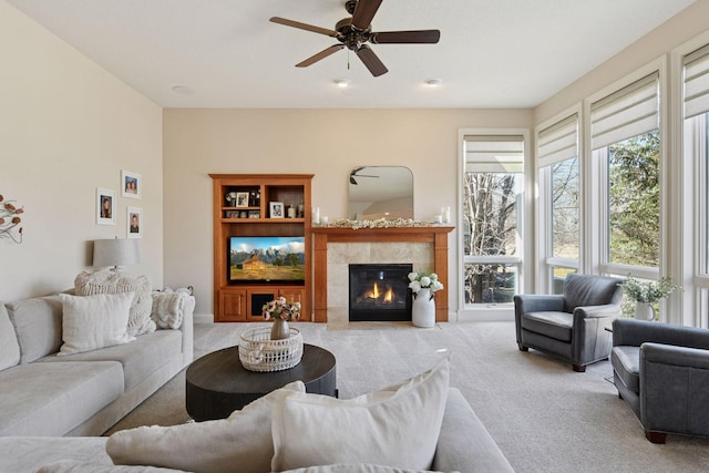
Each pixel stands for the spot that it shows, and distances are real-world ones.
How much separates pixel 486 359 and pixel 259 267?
336 centimetres

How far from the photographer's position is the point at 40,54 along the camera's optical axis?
3240 millimetres

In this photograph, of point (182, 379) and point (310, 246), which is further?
point (310, 246)

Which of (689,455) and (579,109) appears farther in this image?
(579,109)

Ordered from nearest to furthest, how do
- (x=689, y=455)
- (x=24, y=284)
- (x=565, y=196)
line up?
(x=689, y=455) < (x=24, y=284) < (x=565, y=196)

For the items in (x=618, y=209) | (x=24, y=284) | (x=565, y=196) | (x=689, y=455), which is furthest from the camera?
(x=565, y=196)

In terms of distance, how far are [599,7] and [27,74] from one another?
15.7 feet

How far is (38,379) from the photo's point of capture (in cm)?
220

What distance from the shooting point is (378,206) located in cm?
545

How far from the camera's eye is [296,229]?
5629mm

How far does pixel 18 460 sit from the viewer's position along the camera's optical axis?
4.56 feet

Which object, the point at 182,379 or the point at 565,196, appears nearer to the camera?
the point at 182,379

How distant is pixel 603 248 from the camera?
13.6 feet

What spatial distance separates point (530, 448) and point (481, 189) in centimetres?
395

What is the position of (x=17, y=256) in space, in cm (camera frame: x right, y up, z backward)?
(-278, -16, -303)

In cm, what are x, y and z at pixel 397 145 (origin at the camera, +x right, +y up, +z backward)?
(64, 135, -547)

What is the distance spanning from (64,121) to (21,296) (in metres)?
1.66

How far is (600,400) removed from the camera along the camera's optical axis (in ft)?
9.43

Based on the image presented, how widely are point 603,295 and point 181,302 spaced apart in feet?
13.5

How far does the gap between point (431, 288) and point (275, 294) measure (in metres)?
2.24

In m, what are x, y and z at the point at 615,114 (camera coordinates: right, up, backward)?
(2.71, 1.26, -3.81)

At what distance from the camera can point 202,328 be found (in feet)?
16.6

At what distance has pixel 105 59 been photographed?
12.7ft
